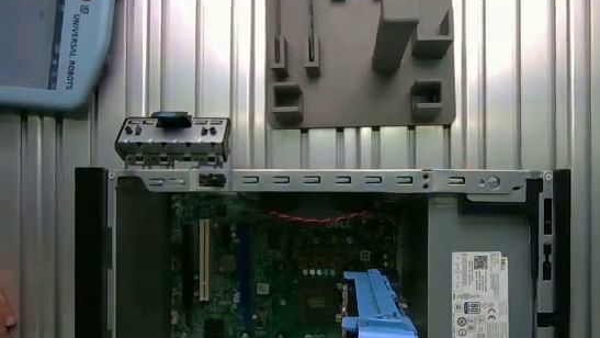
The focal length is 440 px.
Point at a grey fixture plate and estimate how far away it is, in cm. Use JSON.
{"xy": [362, 35], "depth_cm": 47.9}
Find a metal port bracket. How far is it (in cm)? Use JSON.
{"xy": [173, 138], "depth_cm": 35.1}
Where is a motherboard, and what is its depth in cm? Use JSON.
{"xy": [286, 300], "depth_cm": 46.7}
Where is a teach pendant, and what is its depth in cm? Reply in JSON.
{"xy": [55, 13], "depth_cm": 45.5}
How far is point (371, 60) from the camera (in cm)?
48.0
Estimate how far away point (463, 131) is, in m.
0.487
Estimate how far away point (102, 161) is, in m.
0.486
